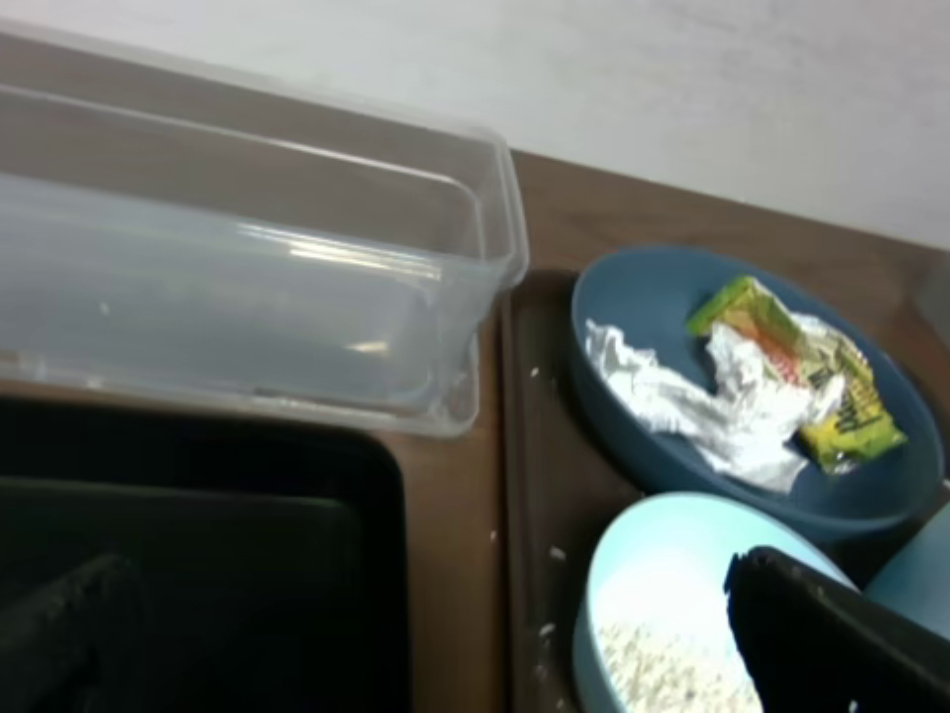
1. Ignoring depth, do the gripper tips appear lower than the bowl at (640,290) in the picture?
yes
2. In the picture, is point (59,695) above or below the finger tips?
below
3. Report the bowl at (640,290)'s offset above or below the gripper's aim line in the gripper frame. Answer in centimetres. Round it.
down 7
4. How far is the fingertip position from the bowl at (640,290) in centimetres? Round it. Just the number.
35
